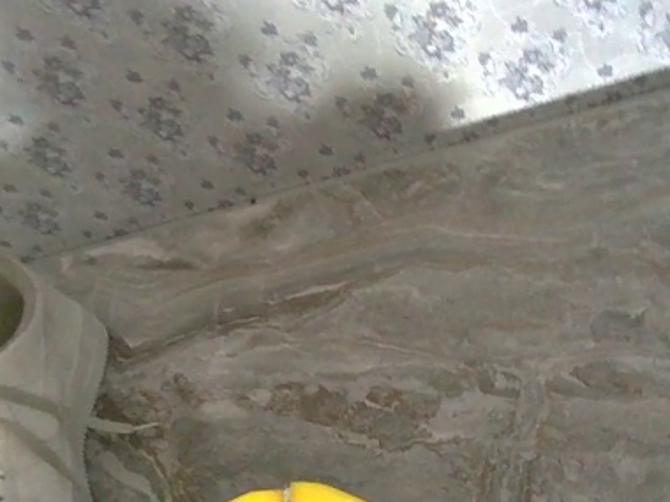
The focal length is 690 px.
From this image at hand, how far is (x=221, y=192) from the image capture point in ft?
2.102

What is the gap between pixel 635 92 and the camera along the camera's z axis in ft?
1.823

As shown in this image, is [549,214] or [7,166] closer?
[549,214]

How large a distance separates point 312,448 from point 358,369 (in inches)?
2.51

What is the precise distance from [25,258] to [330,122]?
1.181 feet

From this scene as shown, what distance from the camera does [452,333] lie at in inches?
18.81

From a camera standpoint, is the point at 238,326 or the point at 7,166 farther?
the point at 7,166

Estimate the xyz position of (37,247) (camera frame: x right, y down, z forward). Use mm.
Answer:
(-307, -4, 688)

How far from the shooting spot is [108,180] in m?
0.621

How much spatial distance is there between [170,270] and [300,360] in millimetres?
169

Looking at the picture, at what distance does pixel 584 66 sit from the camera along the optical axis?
1.820ft

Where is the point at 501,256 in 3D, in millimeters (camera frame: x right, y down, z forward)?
(118, 4, 504)

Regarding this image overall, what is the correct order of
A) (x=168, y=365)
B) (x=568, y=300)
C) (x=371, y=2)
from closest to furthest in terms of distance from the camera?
(x=568, y=300) < (x=371, y=2) < (x=168, y=365)

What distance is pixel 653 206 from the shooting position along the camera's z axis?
1.602ft

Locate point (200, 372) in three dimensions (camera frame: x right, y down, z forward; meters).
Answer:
(-0.104, 0.094, 0.525)

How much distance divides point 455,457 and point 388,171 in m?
0.255

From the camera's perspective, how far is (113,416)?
20.69 inches

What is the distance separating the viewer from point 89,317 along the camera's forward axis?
1.823ft

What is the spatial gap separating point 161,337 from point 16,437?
5.73 inches

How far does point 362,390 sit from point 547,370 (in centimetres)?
12.0

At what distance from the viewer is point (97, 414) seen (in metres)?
0.531

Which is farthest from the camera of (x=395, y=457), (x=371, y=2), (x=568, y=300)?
(x=371, y=2)
